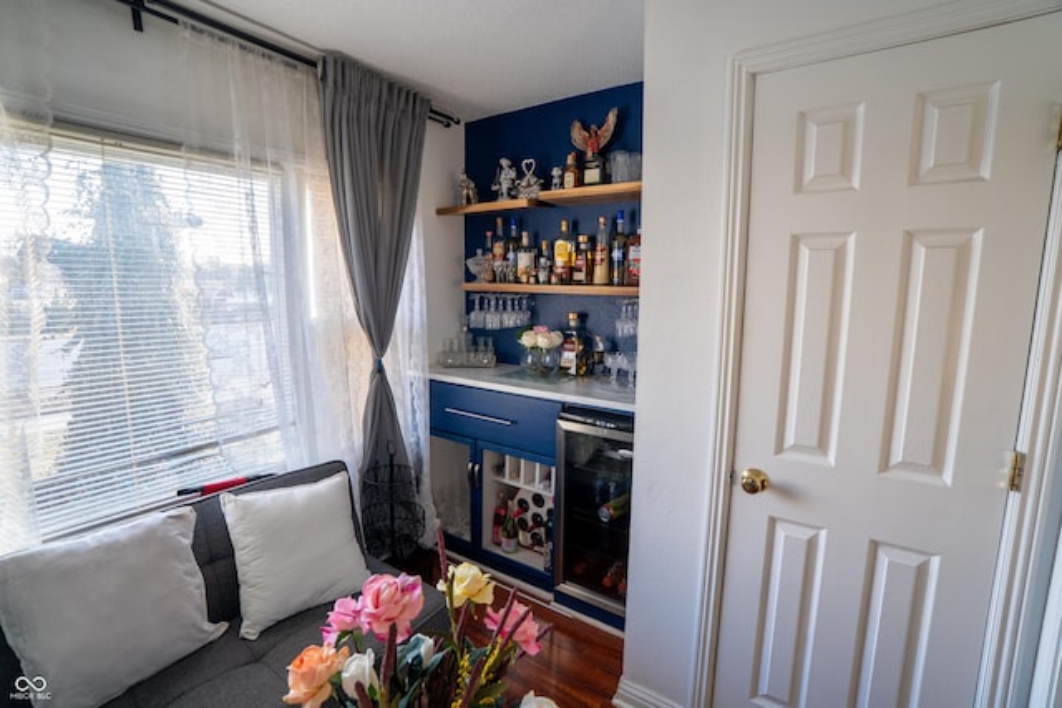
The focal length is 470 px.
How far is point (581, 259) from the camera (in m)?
2.326
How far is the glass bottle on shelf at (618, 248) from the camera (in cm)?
221.5
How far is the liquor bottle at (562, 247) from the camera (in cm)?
235.5
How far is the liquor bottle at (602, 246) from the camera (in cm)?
225.2
